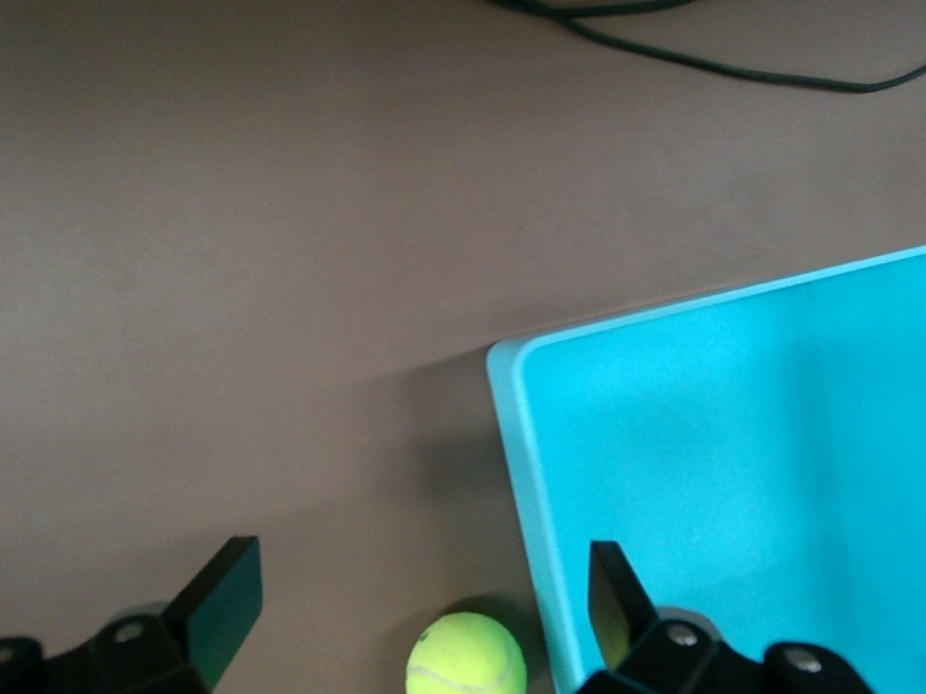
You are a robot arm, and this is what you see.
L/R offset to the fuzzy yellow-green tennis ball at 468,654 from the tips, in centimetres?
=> Right 1.3 centimetres
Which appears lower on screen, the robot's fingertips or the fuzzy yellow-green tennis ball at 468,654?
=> The fuzzy yellow-green tennis ball at 468,654
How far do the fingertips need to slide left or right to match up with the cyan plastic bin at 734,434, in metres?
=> Right 0.188 metres
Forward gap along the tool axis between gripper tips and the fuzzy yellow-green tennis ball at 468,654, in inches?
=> Around 4.8 inches
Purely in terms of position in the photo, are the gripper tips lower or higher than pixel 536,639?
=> Higher
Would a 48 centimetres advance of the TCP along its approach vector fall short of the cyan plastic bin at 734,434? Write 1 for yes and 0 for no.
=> 0
